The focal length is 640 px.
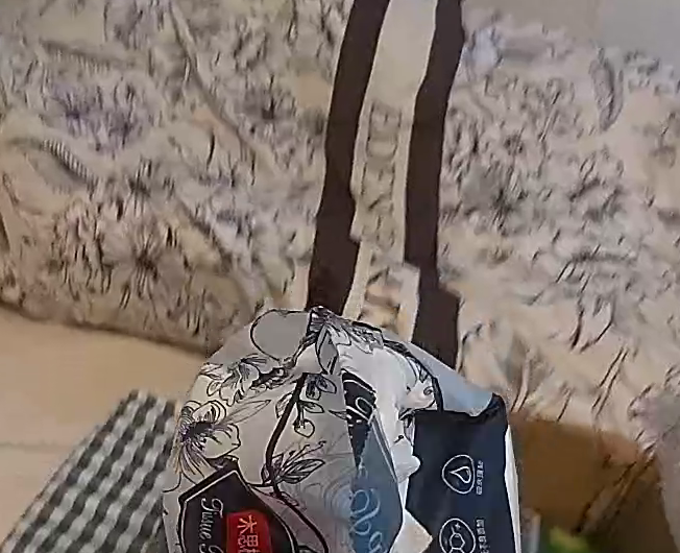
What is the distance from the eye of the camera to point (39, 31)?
68.5cm

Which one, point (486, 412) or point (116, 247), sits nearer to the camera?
point (486, 412)

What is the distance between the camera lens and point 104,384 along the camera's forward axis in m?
0.53

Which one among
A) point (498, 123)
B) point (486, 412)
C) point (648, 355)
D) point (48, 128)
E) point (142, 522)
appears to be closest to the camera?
point (486, 412)

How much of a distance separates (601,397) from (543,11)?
2.706 feet

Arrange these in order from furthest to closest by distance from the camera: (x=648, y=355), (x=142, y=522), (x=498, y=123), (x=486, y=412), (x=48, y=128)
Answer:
(x=498, y=123) → (x=48, y=128) → (x=648, y=355) → (x=142, y=522) → (x=486, y=412)

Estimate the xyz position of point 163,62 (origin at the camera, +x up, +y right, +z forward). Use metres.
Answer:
(0.251, -0.191, 0.689)

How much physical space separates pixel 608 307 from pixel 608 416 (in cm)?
13.0

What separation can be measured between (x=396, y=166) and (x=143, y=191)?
10.20 inches

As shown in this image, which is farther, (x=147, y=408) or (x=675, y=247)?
(x=675, y=247)

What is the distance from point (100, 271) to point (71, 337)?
11.1 centimetres

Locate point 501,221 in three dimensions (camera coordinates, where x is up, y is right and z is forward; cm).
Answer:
(5.9, 16.0, 63.0)

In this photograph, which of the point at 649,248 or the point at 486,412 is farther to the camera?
the point at 649,248

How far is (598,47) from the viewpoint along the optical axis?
0.71 m

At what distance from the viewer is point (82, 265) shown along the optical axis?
534 millimetres

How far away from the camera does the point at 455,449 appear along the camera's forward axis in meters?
0.15

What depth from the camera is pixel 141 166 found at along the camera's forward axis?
56.8 centimetres

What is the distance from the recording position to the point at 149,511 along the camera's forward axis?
40.1cm

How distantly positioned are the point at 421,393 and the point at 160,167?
48.1cm

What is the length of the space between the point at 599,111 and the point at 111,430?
60.1 centimetres

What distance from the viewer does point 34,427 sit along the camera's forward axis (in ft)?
1.57

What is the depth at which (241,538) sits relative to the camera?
10.2 centimetres

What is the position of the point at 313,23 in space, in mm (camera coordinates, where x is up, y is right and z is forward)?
(283, -22, 677)
